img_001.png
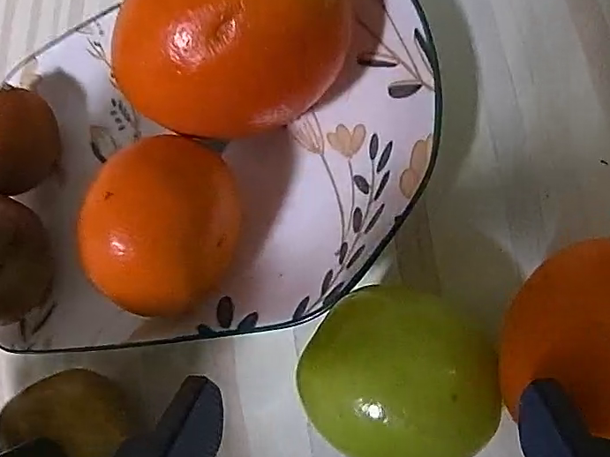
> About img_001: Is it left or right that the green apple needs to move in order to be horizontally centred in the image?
left
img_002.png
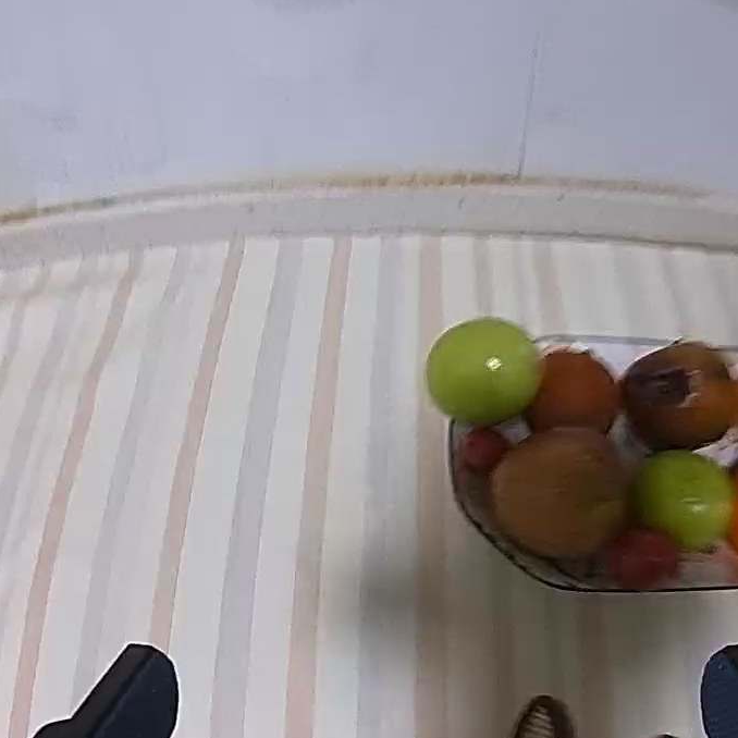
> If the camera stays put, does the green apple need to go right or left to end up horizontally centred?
left
